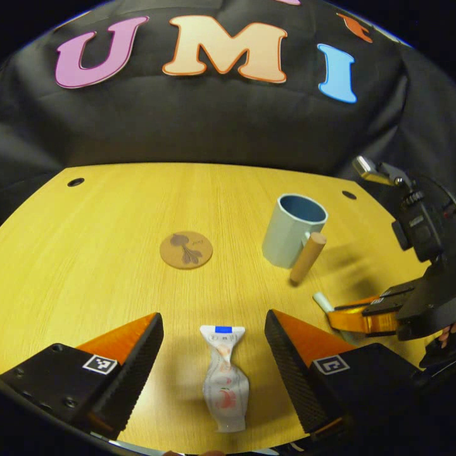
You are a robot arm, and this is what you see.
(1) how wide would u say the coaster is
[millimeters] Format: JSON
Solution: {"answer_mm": 78}
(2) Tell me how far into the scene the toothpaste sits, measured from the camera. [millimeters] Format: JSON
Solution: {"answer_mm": 133}
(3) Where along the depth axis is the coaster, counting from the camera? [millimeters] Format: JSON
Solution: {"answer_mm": 293}
